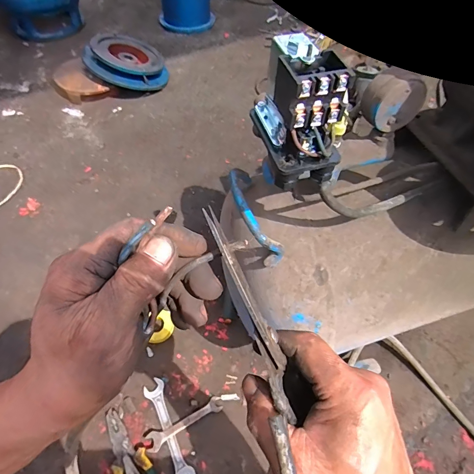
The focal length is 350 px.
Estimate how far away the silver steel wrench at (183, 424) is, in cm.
64.9
